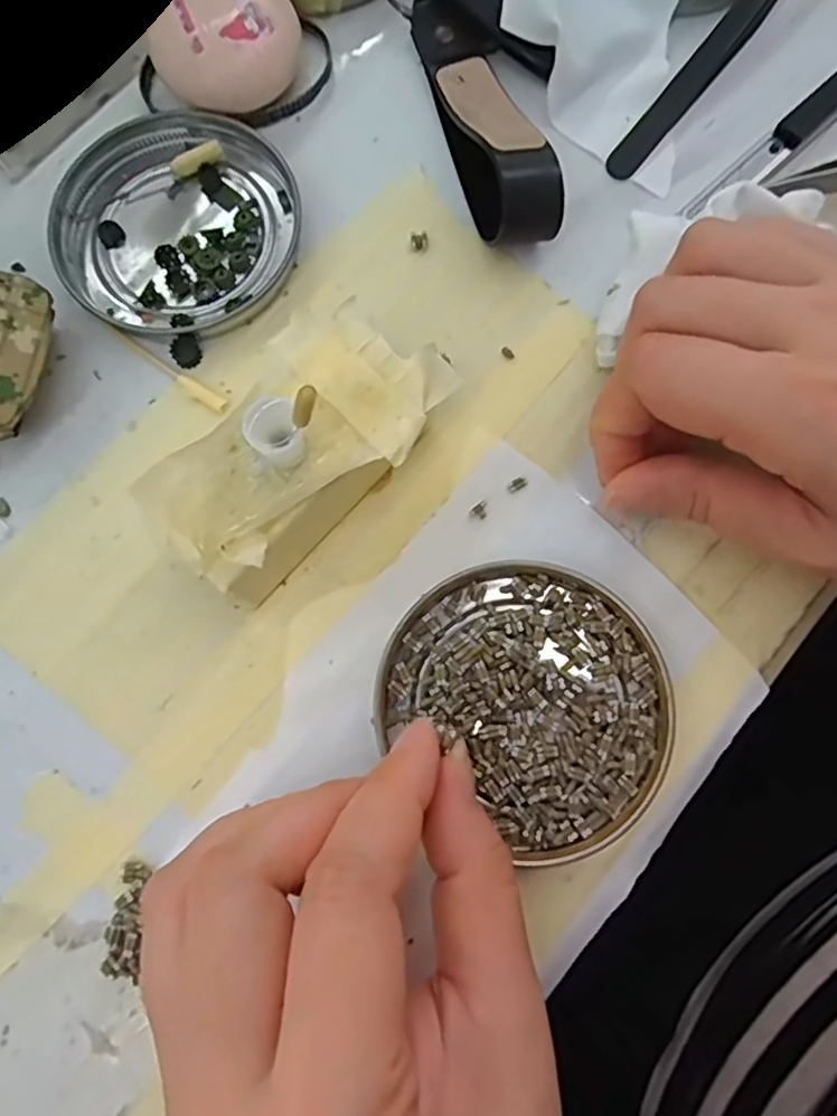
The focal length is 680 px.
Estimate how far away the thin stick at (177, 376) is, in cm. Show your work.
Endpoints: (109, 329), (228, 407)
Real span ≈ 4.5 cm
Span in the image = sqrt((228 - 109)^2 + (407 - 329)^2) = 142 px
Depth = focal length * real span / span in the image = 680 * 4.5 / 142 = 21.5 cm
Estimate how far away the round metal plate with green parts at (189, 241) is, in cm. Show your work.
Endpoints: (47, 226), (301, 226)
Real span ≈ 8.3 cm
Span in the image = 301 - 47 = 254 px
Depth = focal length * real span / span in the image = 680 * 8.3 / 254 = 22.2 cm
